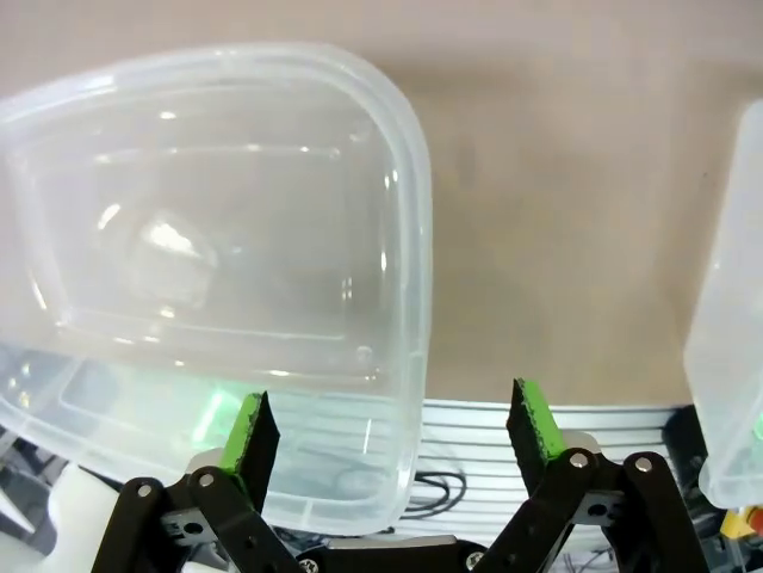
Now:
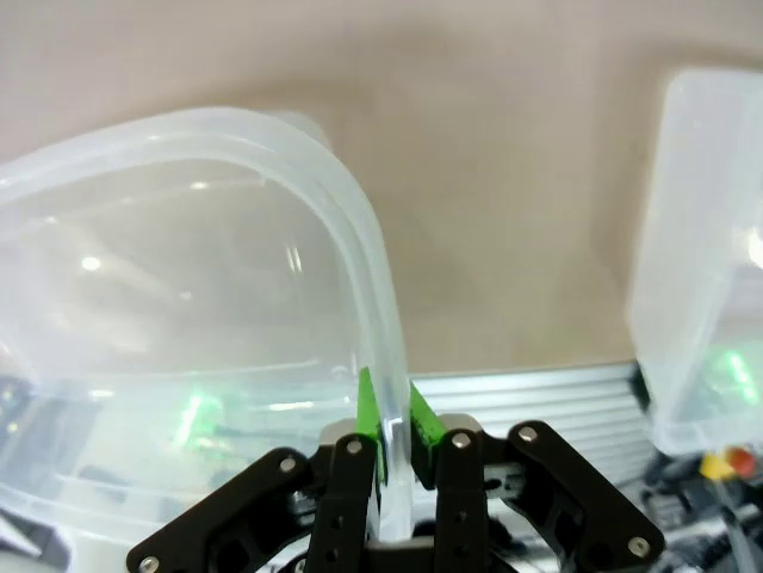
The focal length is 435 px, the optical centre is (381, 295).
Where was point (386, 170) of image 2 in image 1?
[449, 170]
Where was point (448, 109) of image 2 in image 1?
[522, 110]
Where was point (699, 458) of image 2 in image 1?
[723, 516]
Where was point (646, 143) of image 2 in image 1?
[720, 171]
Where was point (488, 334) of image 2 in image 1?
[535, 365]
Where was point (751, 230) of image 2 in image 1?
out of view
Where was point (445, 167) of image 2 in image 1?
[512, 174]
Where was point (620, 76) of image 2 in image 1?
[699, 97]
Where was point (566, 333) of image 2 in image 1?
[618, 371]
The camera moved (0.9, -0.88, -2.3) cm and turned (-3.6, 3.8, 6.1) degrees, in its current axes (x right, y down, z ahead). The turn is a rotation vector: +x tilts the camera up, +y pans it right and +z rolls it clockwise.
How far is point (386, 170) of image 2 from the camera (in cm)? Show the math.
Match in image 1: (449, 170)
Lens distortion: small
With the camera's turn undone = (449, 170) rotated by (3.6, -3.8, -6.1) degrees = (406, 136)
Parallax in y = 136 - 170 = -34 px
Pixels from centre = 136 - 295 = -159 px
Depth = (focal length * move down - pixels from centre * move ahead) / parallax = (435 * (-0.88) - (-159) * (-2.3)) / (-34) = (-382.8 - 365.7) / (-34) = -748.5 / (-34) = 22.0 cm
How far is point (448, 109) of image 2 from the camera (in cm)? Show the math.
Match in image 1: (522, 110)
Lens distortion: too large to triangulate
Depth: about 19.6 cm
